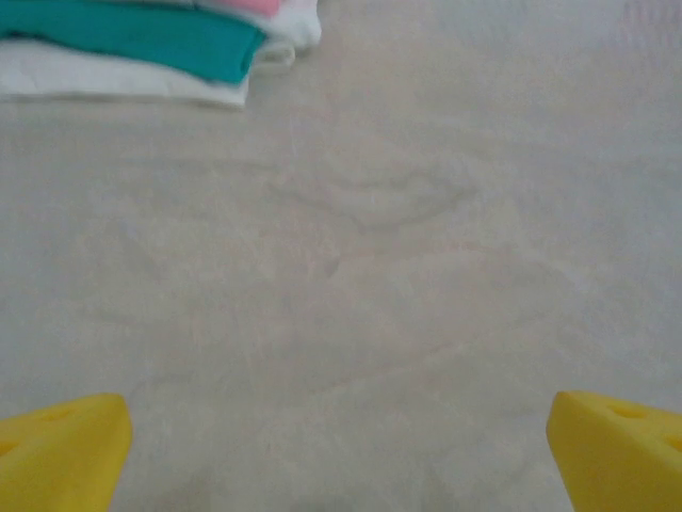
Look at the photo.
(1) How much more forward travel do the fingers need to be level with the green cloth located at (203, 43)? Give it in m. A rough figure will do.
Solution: Approx. 0.17m
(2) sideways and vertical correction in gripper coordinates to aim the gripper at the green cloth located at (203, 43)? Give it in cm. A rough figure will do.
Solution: 7cm left / 8cm up
